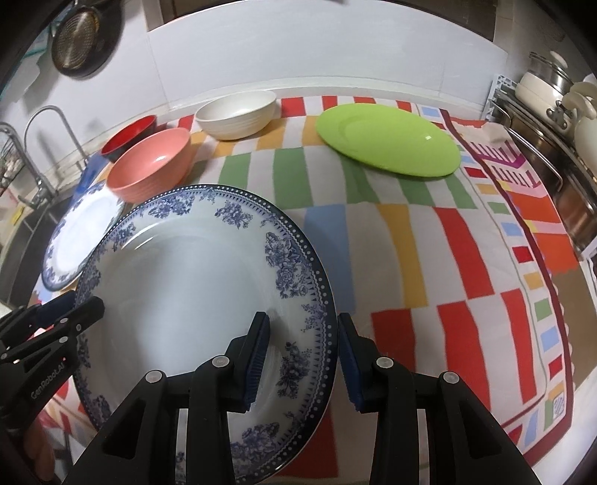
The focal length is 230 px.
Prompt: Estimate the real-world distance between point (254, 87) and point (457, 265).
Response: 16.9 in

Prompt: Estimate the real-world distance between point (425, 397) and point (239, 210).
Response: 5.5 in

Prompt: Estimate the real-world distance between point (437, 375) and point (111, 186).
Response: 14.8 in

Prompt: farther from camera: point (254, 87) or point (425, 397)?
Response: point (254, 87)

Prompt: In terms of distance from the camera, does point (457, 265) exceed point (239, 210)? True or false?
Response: true

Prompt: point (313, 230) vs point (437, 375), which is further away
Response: point (313, 230)

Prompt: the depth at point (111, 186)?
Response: 7.8 in

